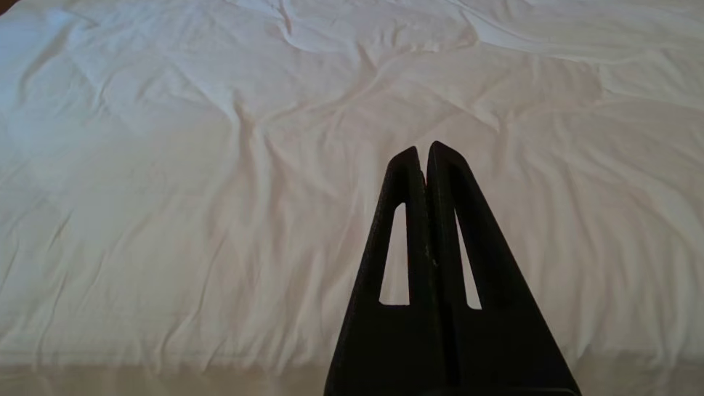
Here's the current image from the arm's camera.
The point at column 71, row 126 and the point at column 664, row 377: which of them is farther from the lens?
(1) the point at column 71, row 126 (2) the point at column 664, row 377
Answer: 1
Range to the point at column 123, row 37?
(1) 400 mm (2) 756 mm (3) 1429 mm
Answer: 2
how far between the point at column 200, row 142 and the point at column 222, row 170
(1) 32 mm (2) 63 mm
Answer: 2
